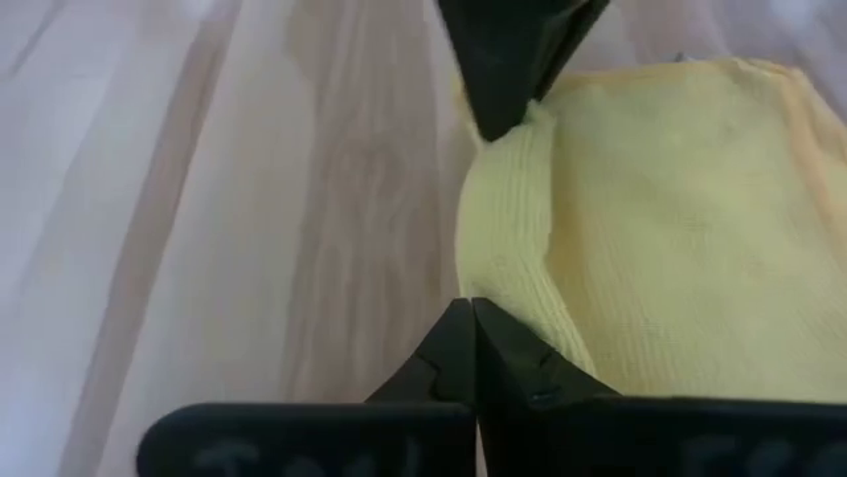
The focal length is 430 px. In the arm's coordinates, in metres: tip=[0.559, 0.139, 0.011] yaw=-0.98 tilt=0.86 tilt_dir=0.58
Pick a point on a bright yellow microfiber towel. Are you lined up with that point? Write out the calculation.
Bright yellow microfiber towel: at (651, 227)
Where the gripper would land if lowered vertically: (458, 338)
Offset right in the image ~ 0.067 m
Offset up in the image ~ 0.038 m
Image right, in the arm's axes = (cos(yaw), sin(yaw)) = (cos(-0.98), sin(-0.98)) = (0.557, -0.830)
Image up, in the arm's axes = (-sin(yaw), cos(yaw)) = (0.830, 0.557)
Move = offset right * image right + offset up * image up = 0.067 * (0.557, -0.830) + 0.038 * (0.830, 0.557) = (0.069, -0.034) m
Goal = tip + move = (0.559, 0.139) + (0.069, -0.034) = (0.628, 0.105) m
Distance to move = sqrt(0.069**2 + (-0.034)**2) = 0.077 m
Lined up (within 0.02 m)? 0.077 >= 0.02, so no
